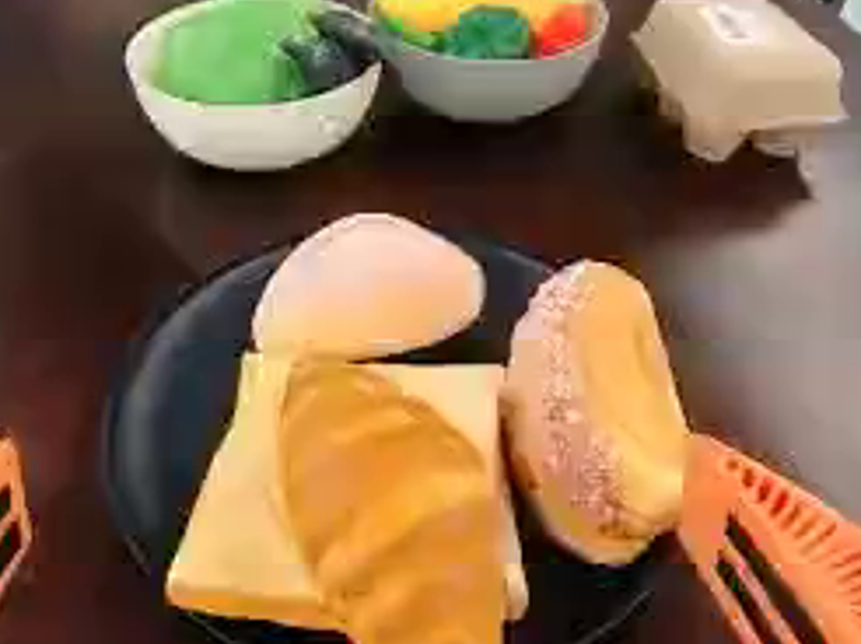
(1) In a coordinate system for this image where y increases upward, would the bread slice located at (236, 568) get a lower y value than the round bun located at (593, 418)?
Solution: Yes.
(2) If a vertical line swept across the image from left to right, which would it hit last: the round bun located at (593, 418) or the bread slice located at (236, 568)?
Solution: The round bun.
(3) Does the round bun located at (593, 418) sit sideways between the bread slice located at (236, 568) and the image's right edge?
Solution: Yes.
